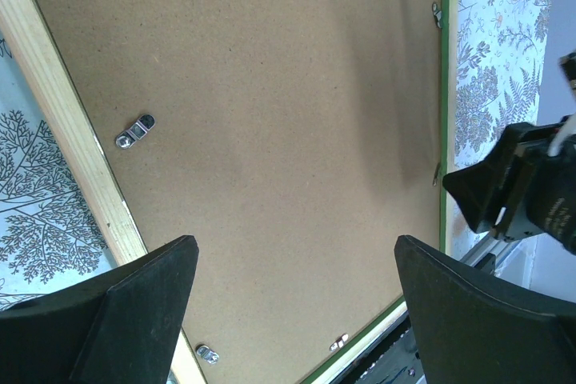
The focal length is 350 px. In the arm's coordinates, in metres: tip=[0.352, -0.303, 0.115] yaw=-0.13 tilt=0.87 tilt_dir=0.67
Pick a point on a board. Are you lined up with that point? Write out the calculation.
Board: pixel (282, 136)
Going straight down, the gripper lands at: (205, 192)
Offset right in the image ≈ 0.060 m
Offset up in the image ≈ 0.030 m
Image right, in the arm's axes = (cos(yaw), sin(yaw)) = (cos(-0.13), sin(-0.13)) = (0.992, -0.130)
Image up, in the arm's axes = (-sin(yaw), cos(yaw)) = (0.130, 0.992)
Move = offset right · image right + offset up · image up = 0.060 · (0.992, -0.130) + 0.030 · (0.130, 0.992) = (0.063, 0.022) m
New position = tip + move = (0.352, -0.303) + (0.063, 0.022) = (0.415, -0.281) m
Length of the move = √(0.063² + 0.022²) = 0.067 m
Lined up (within 0.02 m)? 0.067 ≥ 0.02, so no
